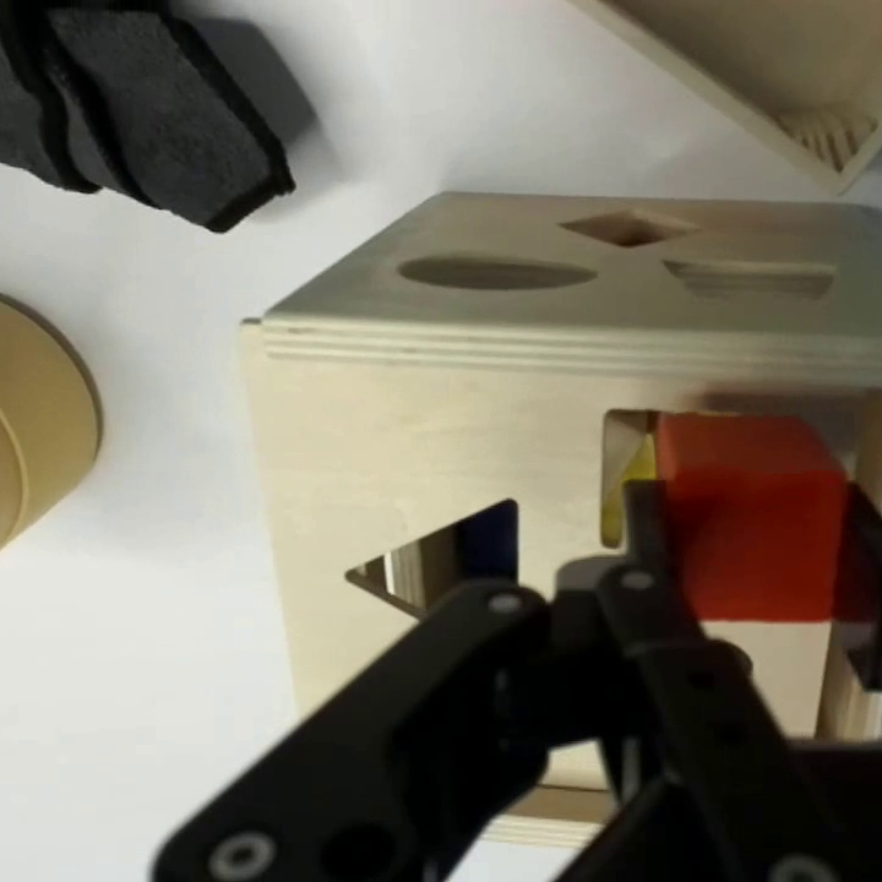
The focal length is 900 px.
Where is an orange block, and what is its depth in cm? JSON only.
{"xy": [755, 479], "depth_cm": 15.6}
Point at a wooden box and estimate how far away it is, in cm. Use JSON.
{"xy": [466, 365], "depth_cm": 19.1}
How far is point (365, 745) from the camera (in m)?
0.094
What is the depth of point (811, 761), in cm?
9.4
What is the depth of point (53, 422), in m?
0.327
